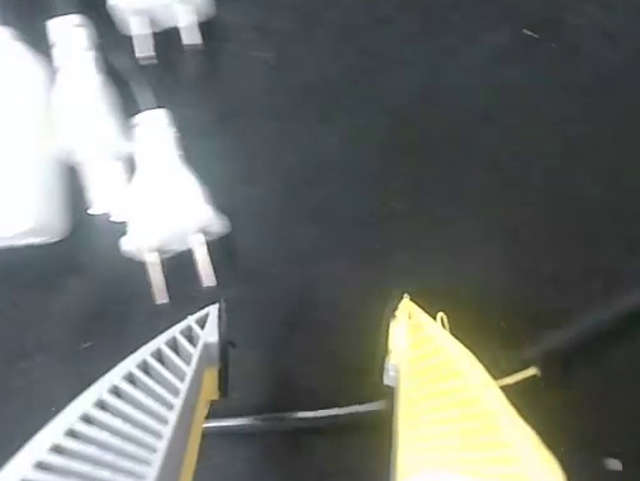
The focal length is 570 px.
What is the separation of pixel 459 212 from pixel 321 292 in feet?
0.133

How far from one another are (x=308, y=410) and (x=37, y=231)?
0.258 feet

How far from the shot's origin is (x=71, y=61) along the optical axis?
139 mm

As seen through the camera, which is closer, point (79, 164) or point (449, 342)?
point (449, 342)

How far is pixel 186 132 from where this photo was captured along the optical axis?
155mm

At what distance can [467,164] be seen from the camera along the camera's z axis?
151mm

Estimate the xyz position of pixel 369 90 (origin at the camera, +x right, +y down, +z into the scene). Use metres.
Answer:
(0.013, -0.040, 0.156)

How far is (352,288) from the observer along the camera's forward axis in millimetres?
145

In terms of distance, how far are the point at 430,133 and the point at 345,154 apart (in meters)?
0.023

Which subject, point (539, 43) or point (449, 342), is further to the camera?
point (539, 43)

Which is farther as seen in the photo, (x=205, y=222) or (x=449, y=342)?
(x=205, y=222)

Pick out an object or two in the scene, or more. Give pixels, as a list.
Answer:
- thin black cable (298, 419)

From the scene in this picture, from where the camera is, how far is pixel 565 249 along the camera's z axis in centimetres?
14.6

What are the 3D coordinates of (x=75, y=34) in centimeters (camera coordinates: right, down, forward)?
(-6.2, -5.2, 14.2)

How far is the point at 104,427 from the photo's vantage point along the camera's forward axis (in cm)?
8.8

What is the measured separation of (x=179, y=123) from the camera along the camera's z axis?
15.5 cm

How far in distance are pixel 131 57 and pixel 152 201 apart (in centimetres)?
4.8

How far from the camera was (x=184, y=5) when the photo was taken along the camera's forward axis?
0.502 feet
